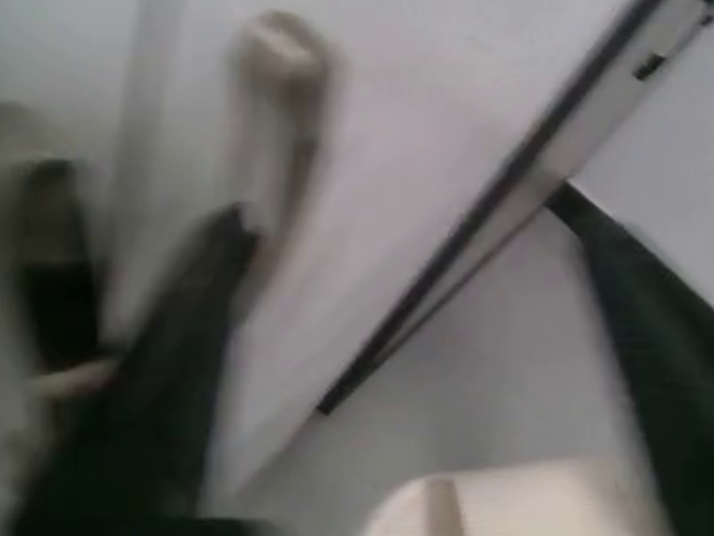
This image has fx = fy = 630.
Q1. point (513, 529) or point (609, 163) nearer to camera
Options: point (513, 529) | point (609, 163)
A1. point (513, 529)

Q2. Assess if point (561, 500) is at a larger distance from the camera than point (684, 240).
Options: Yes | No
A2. No

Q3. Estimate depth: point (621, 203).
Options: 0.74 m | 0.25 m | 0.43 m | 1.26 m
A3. 1.26 m

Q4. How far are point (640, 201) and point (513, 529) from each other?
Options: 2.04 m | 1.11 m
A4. 1.11 m

